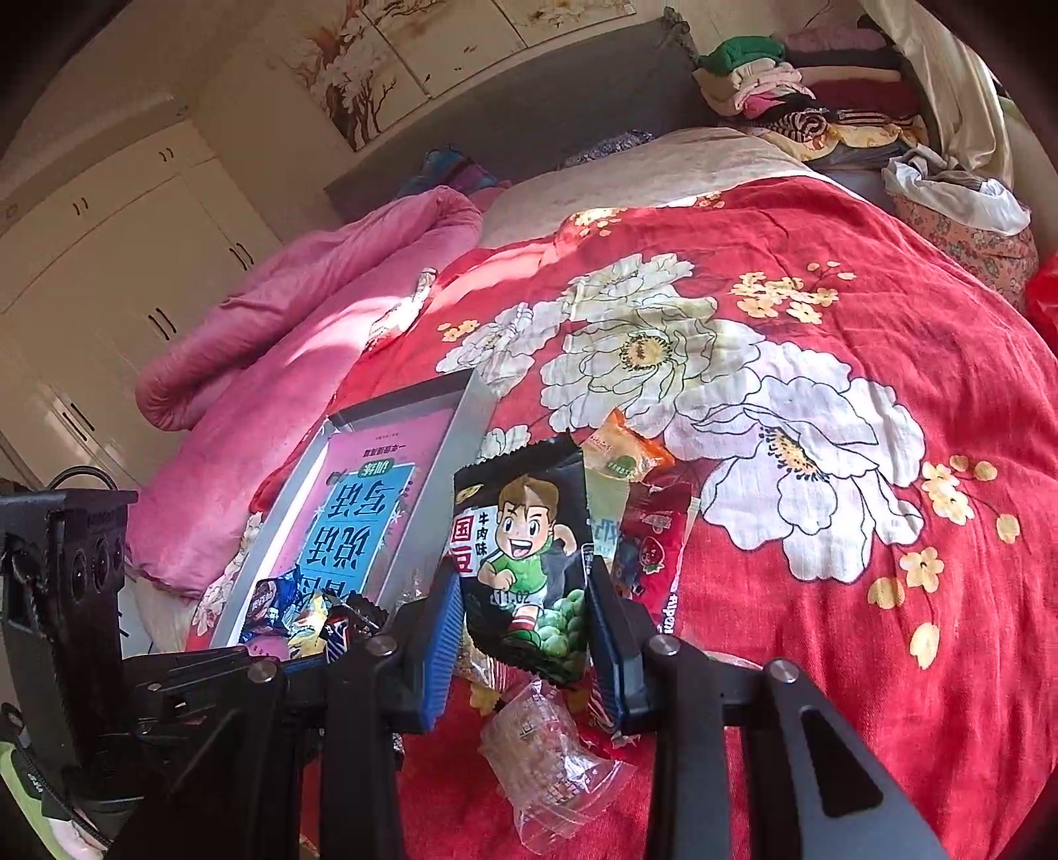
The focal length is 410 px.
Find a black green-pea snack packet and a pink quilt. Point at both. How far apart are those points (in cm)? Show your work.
Black green-pea snack packet: pixel (520, 544), depth ≈ 10.8 cm
Pink quilt: pixel (258, 371), depth ≈ 63.0 cm
Gap in the image plane ≈ 53.3 cm
Depth gap = 63.0 - 10.8 = 52.2 cm
Straight-line distance = sqrt(gap in the image plane^2 + depth gap^2) = sqrt(53.3^2 + 52.2^2) = 74.6 cm
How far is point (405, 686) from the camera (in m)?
0.069
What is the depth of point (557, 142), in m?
1.464
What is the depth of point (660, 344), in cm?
28.2
